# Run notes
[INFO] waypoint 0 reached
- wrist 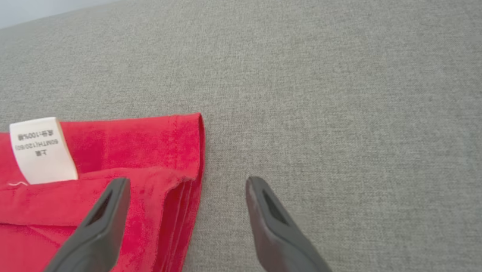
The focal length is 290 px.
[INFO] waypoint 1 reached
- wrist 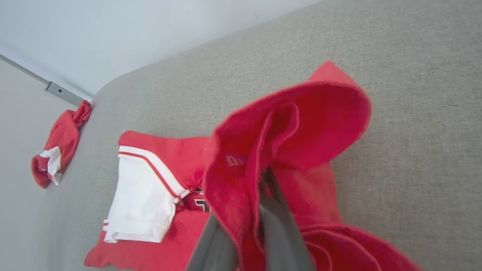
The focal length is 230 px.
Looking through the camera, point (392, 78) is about 188 mm away.
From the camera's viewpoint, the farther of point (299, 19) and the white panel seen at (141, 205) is point (299, 19).
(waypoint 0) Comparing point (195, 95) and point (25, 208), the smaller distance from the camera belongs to point (25, 208).
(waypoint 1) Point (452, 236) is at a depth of 118 mm.
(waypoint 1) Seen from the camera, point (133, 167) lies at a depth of 295 mm.
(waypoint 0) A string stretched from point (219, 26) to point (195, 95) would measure 78 mm.
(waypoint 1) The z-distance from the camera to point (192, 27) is 591 mm.
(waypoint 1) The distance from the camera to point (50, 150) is 502 mm.
